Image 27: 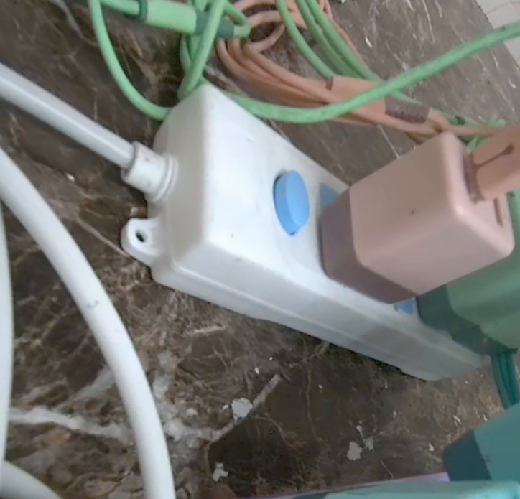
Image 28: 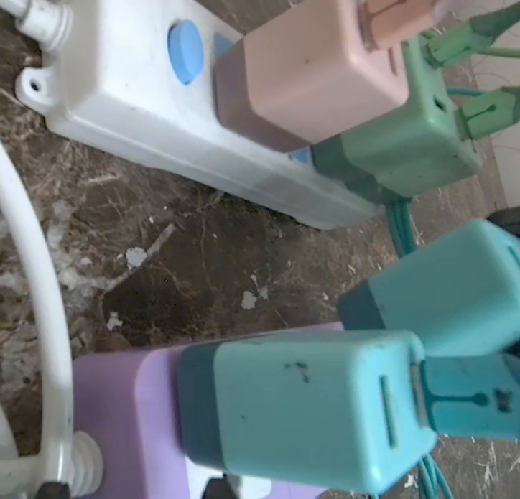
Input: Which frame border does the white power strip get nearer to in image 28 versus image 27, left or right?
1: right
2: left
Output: 2
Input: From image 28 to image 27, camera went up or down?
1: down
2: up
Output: 2
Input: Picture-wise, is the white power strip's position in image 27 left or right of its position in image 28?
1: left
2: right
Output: 2
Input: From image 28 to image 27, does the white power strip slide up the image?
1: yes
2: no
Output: 2
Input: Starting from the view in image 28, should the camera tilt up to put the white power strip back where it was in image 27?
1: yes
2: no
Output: 1
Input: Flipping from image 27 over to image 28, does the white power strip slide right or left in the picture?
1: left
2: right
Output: 1
